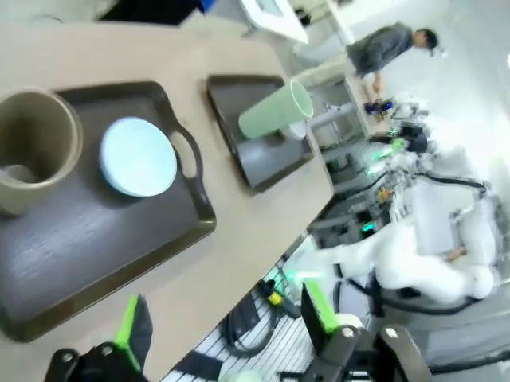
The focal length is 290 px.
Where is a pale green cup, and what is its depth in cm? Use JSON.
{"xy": [288, 107], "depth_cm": 56.9}
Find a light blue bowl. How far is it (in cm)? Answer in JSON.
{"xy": [137, 155], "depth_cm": 37.3}
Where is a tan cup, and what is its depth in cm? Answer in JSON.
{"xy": [41, 139], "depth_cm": 23.5}
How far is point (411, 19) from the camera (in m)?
2.876
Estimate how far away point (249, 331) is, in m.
0.732
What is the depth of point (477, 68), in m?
2.743
